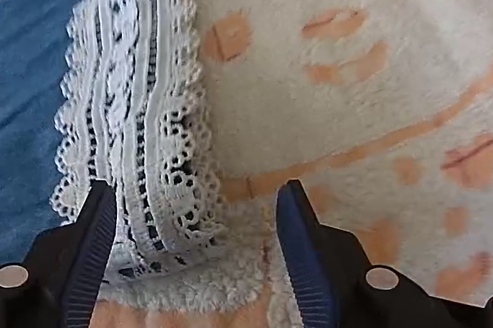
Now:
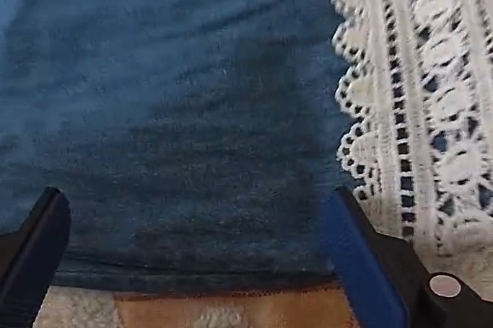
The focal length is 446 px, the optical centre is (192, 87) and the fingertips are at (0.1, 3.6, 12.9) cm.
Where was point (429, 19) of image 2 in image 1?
[115, 88]
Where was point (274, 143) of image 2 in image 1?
[19, 200]
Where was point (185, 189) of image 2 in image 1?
out of view
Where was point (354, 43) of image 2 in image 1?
[66, 120]
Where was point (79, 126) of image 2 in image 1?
out of view
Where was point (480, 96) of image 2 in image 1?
[125, 147]
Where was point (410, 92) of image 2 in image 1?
[100, 150]
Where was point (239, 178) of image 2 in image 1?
[2, 228]
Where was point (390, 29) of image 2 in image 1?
[89, 103]
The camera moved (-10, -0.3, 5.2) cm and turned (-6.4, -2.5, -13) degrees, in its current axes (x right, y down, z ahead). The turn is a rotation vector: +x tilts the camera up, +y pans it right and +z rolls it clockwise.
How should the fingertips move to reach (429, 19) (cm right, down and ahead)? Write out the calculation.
Same point in image 1: (115, 88)
Lens distortion: too large to triangulate
Depth ≈ 13.2 cm
Right of the camera ≈ 7.9 cm
Down from the camera ≈ -2.3 cm
Offset = (right, down, depth) - fingertips = (7.9, -2.3, 13.2) - (0.1, 3.6, 12.9) = (7.8, -5.9, 0.3) cm
Would the fingertips close on that exact spot? no
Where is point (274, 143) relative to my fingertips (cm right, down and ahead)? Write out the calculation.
Same point in image 1: (19, 200)
Lens distortion: too large to triangulate
Depth ≈ 13.7 cm
Right of the camera = (x - centre x) * depth / focal length = (274 - 192) * 13.7 / 446 = 2.5 cm
Down from the camera = (y - centre y) * depth / focal length = (143 - 87) * 13.7 / 446 = 1.7 cm
Offset = (right, down, depth) - fingertips = (2.5, 1.7, 13.7) - (0.1, 3.6, 12.9) = (2.4, -1.9, 0.8) cm
Would the fingertips close on that exact spot? maybe
